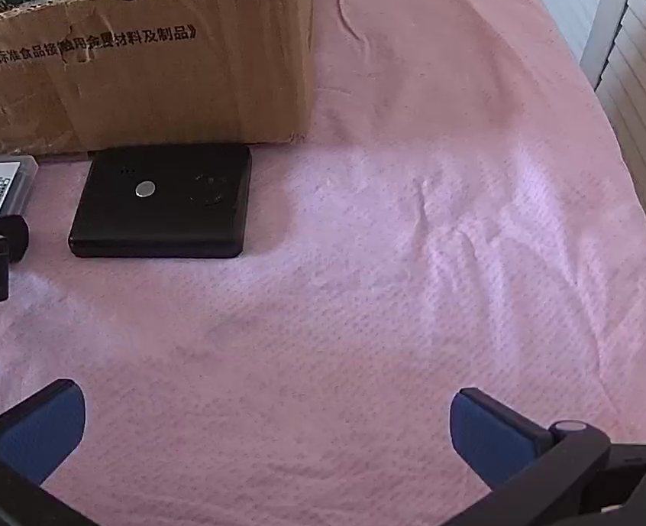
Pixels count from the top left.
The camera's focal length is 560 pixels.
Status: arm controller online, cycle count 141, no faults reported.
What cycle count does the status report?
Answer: The reported cycle count is 141.
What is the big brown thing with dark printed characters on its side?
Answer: A cardboard box
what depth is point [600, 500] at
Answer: 0.081 meters
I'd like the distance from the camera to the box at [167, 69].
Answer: 0.194 meters
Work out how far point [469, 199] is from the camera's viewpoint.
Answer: 0.218 meters
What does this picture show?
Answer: Two gripper fingers with blue pads reach over a surface covered in pink fabric, where a flat black object sits in front of a brown box with printed writing.
